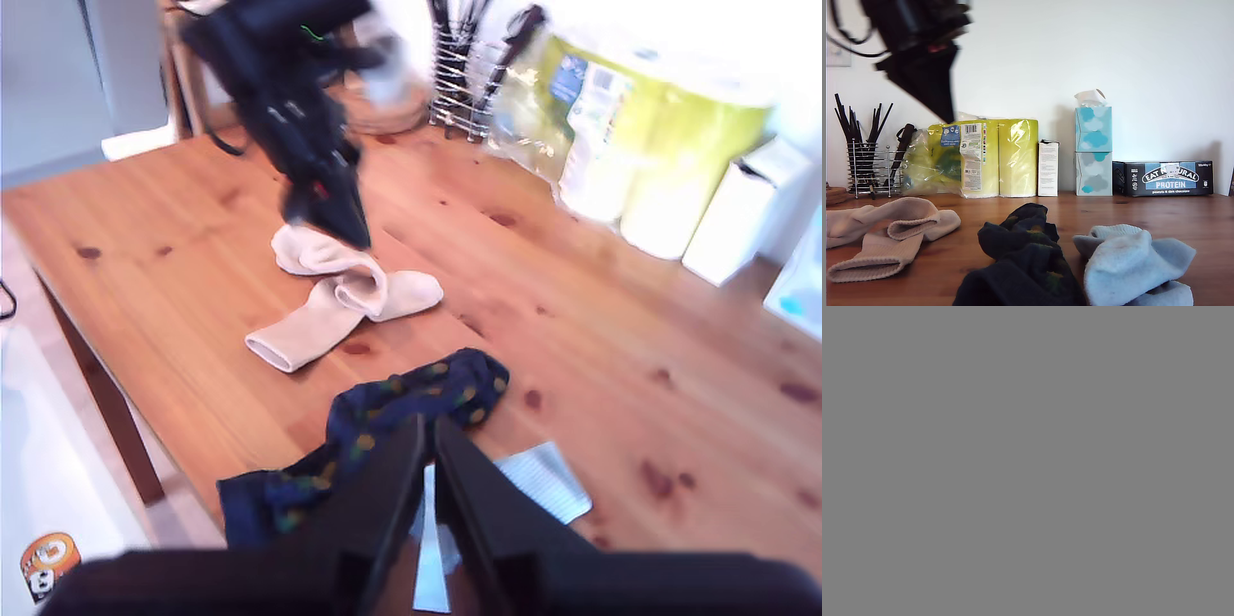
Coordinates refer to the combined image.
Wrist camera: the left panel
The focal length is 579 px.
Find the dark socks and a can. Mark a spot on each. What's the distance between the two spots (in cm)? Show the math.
Dark socks: at (387, 416), depth ~ 49.8 cm
Can: at (45, 565), depth ~ 40.7 cm
Difference across the image ~ 25.0 cm
Depth difference = 49.8 - 40.7 = 9.1 cm
Straight-line distance = sqrt(difference across the image**2 + depth difference**2) = sqrt(25.0**2 + 9.1**2) = 26.6 cm
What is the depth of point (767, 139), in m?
0.699
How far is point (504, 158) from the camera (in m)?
0.950
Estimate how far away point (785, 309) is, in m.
0.691
